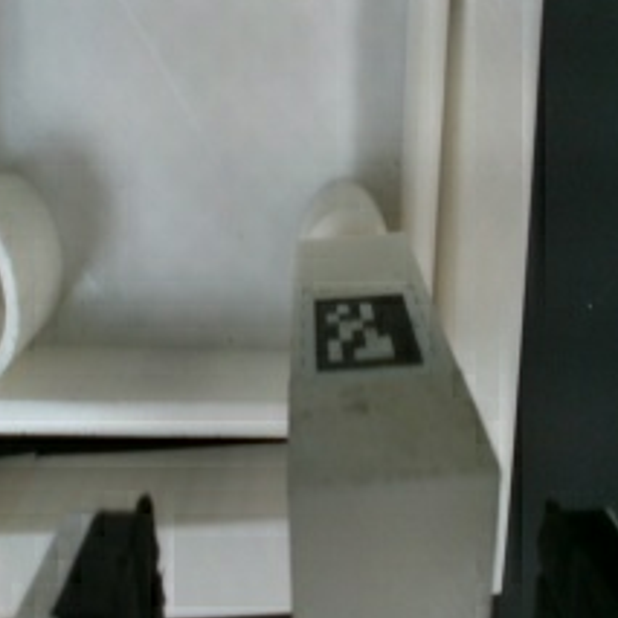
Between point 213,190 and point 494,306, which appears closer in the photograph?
point 494,306

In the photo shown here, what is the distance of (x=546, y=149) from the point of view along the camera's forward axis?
0.158 meters

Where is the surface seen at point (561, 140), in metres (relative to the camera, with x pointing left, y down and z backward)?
(-0.087, -0.033, -0.157)

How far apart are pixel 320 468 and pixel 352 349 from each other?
2.4cm

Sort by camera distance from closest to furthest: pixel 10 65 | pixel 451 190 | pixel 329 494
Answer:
1. pixel 329 494
2. pixel 451 190
3. pixel 10 65

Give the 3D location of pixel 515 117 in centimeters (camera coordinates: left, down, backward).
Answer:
(-5.8, -3.0, -12.8)

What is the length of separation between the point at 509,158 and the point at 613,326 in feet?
0.243

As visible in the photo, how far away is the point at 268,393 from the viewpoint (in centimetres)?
15.1

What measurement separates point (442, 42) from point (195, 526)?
0.115 m

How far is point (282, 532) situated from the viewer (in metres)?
0.155

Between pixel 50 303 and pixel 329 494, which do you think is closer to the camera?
pixel 329 494

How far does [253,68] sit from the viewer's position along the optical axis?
153mm

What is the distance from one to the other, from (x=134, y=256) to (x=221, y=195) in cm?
3.4

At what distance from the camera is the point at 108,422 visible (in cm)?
14.8

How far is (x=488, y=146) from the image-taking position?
130mm

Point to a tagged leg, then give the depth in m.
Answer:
[381,416], 0.076 m

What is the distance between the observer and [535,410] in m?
0.175

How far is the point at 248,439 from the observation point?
0.583 feet
